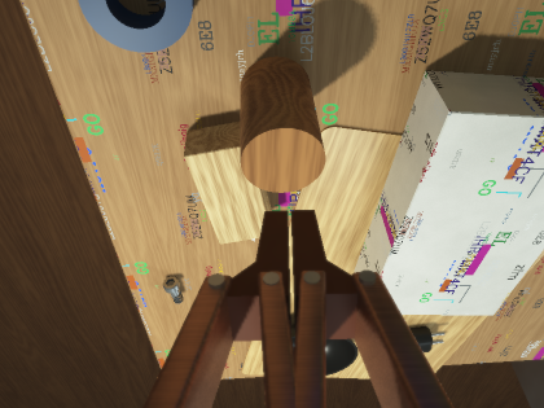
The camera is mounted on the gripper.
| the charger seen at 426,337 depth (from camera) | 534mm |
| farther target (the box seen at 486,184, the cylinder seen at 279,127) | the box |
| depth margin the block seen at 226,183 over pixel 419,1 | 60mm |
